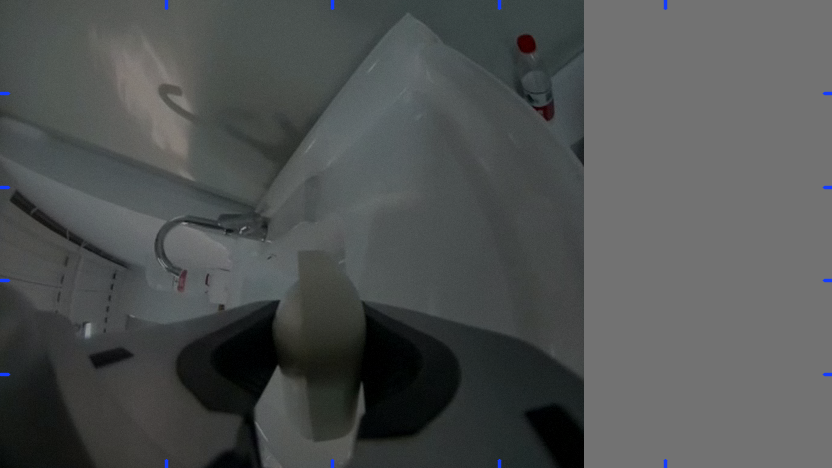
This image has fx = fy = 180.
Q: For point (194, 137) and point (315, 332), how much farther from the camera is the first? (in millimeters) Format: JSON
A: {"value_mm": 369}
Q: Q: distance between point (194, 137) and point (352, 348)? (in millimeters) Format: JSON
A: {"value_mm": 573}
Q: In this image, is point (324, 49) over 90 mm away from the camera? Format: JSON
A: {"value": true}
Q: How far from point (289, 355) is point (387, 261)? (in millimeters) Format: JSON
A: {"value_mm": 127}
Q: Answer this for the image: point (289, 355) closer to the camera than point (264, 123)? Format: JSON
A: {"value": true}
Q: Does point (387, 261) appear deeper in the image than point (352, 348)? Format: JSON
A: {"value": true}
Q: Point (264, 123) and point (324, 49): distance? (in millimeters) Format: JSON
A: {"value_mm": 213}
